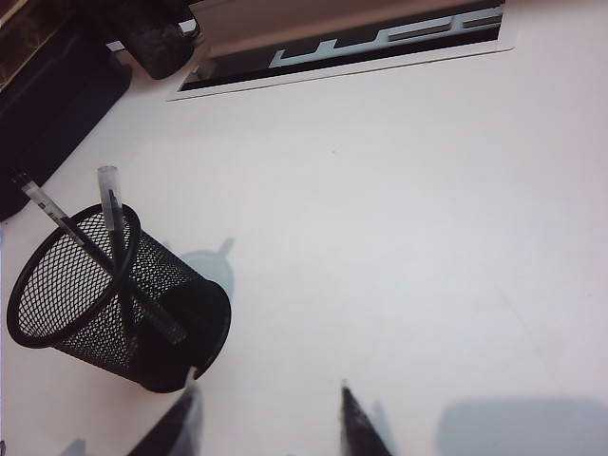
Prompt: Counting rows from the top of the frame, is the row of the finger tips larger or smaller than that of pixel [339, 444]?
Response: Smaller.

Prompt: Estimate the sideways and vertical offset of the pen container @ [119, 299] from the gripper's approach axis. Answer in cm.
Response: Left 9.2 cm and down 6.9 cm.

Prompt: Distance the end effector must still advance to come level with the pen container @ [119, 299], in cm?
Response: 10.8 cm.

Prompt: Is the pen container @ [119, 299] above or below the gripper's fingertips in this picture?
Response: Above.

